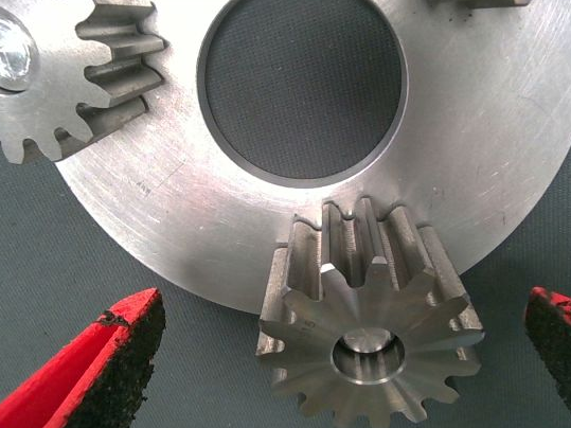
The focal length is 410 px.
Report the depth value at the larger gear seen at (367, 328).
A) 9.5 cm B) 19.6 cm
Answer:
A
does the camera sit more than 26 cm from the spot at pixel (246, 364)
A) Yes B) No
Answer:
B
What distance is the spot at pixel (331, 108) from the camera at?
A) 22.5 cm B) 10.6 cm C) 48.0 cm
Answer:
B
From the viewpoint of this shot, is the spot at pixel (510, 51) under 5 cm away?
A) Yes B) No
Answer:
B
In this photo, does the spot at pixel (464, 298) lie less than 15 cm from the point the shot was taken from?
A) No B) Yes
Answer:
B
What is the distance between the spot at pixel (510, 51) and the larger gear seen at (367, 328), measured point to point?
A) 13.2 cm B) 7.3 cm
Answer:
B
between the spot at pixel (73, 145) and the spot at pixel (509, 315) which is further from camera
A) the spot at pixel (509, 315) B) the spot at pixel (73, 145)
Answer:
A
